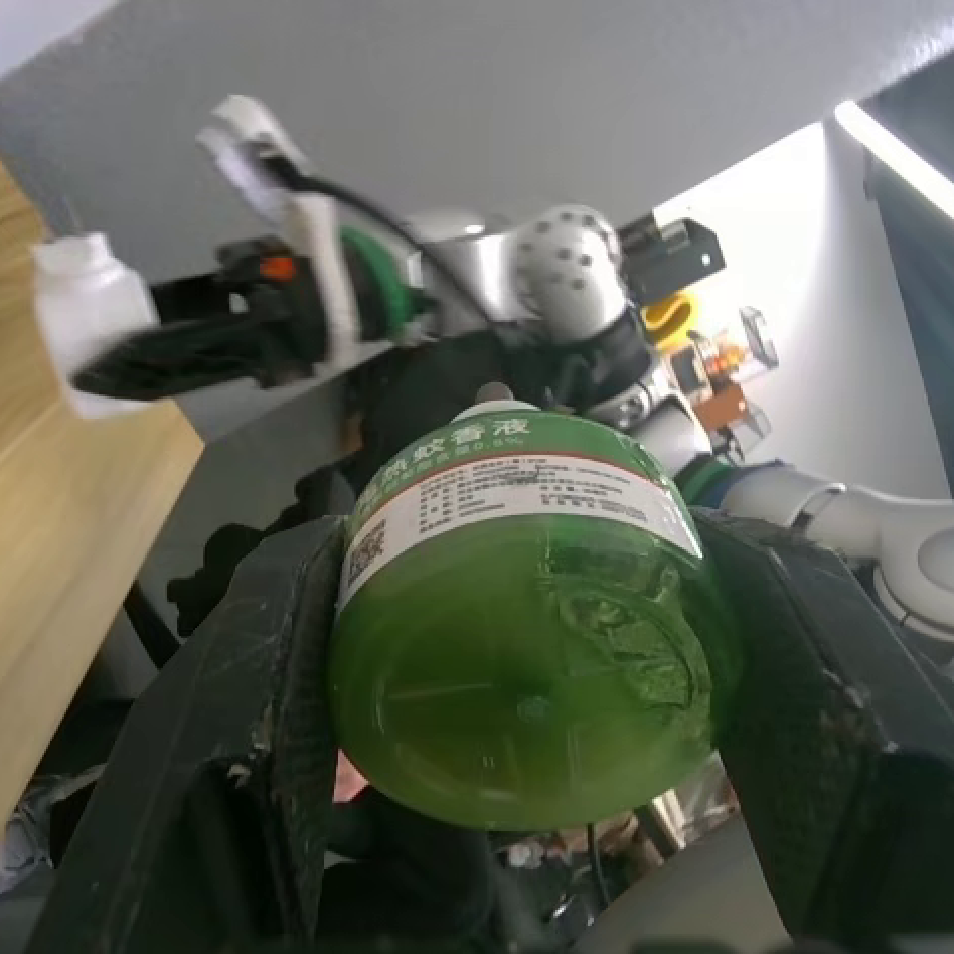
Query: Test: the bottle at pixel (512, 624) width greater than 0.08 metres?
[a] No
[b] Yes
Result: a
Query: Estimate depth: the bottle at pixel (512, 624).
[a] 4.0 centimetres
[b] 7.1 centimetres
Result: b
